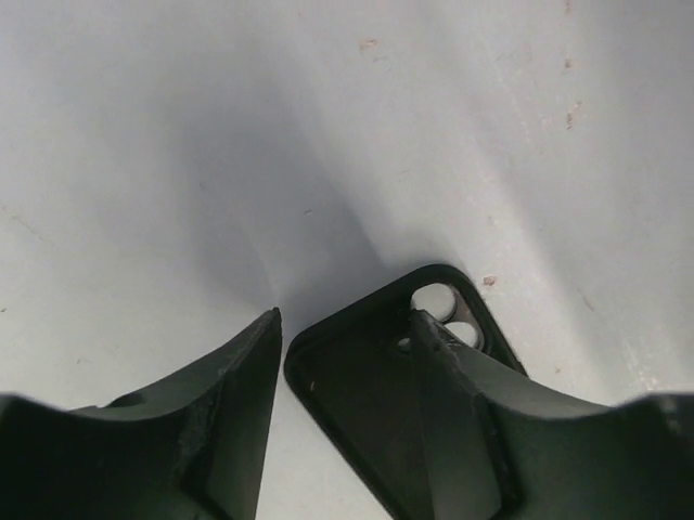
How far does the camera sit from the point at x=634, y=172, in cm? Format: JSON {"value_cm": 13.4}
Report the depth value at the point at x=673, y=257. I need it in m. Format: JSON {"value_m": 0.143}
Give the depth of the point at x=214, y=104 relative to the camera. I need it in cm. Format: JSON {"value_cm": 13.4}
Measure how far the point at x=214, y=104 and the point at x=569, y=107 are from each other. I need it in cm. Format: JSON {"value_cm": 11.1}
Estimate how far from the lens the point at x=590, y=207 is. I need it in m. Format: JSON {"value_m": 0.139}
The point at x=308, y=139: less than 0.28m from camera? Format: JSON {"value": true}
